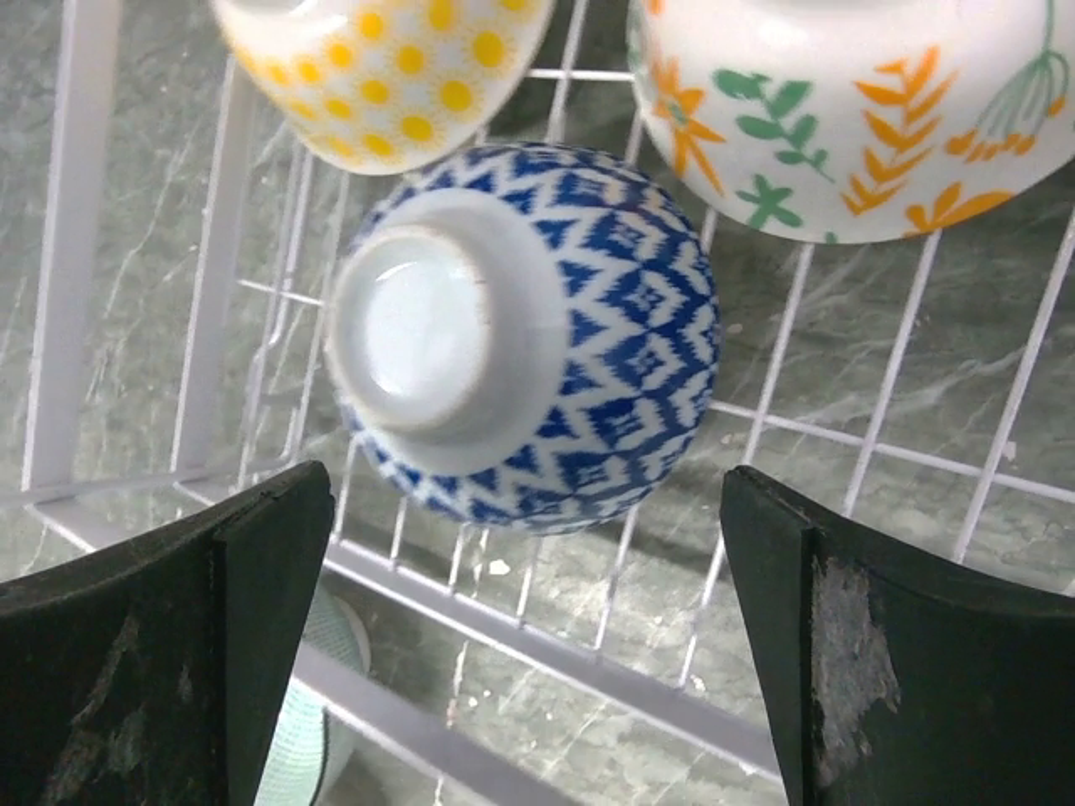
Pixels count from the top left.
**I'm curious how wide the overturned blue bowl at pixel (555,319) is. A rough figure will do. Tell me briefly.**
Around 10 centimeters, I'd say.

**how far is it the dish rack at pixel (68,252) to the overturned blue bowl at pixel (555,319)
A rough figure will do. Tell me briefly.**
It comes to 17 centimeters.

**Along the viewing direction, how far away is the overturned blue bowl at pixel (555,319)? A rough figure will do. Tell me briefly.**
Maybe 15 centimeters.

